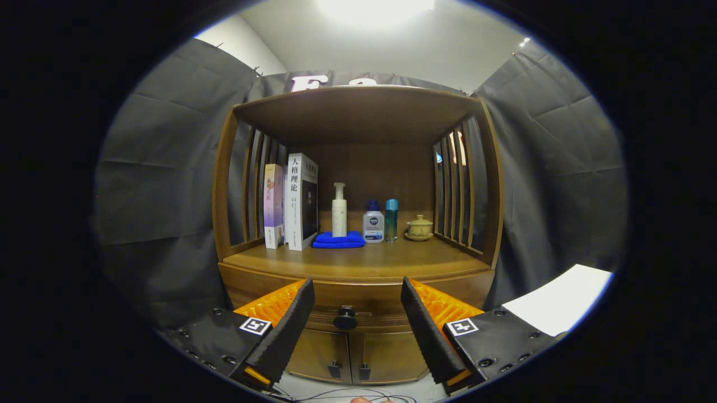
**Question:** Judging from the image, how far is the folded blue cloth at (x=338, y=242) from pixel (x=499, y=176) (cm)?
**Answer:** roughly 40.2 cm

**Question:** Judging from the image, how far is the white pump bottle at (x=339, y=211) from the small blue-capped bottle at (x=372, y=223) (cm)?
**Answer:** roughly 9.9 cm

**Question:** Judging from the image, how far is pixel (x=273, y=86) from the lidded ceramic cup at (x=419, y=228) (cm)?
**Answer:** roughly 150.8 cm

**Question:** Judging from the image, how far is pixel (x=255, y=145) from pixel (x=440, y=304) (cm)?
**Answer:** roughly 56.7 cm

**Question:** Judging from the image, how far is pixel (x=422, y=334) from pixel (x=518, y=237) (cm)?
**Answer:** roughly 106.1 cm

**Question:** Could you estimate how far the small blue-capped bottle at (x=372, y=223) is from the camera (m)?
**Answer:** Maybe 0.503 m.

